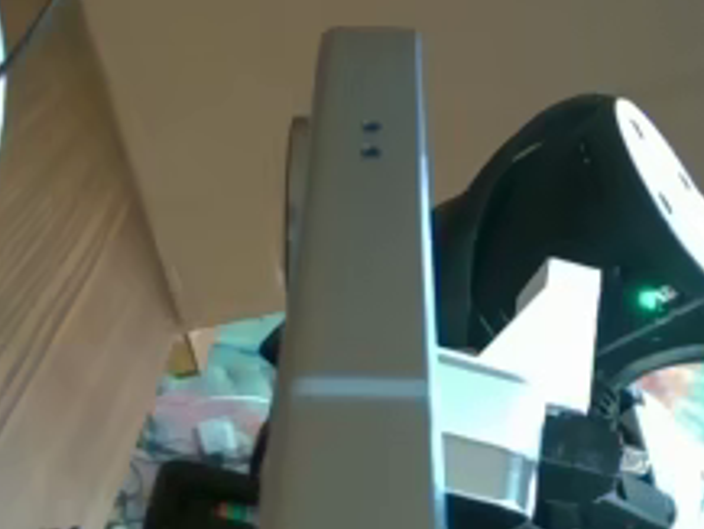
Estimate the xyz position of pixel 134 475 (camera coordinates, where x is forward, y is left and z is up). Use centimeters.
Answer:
(85.0, 17.5, -17.0)

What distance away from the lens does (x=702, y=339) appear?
0.277 m

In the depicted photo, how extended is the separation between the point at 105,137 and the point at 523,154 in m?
0.697

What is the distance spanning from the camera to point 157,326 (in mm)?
973

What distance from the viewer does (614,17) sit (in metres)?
0.899

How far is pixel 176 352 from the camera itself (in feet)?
3.344

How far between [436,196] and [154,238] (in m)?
0.271

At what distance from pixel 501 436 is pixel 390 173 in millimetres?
80

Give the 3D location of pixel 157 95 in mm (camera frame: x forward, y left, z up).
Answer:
(956, 176, 153)

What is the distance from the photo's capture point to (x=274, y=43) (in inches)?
36.44

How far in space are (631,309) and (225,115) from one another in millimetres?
743

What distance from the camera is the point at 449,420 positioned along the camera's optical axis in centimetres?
17.0

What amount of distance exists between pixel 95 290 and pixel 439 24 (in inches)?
14.45

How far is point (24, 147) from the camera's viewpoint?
74.5 cm

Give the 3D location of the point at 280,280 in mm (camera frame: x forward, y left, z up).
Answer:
(1025, 69, -16)

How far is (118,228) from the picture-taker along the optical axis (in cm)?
91.5

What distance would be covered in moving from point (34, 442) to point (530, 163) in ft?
1.632

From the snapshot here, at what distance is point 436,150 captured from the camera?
0.963 meters
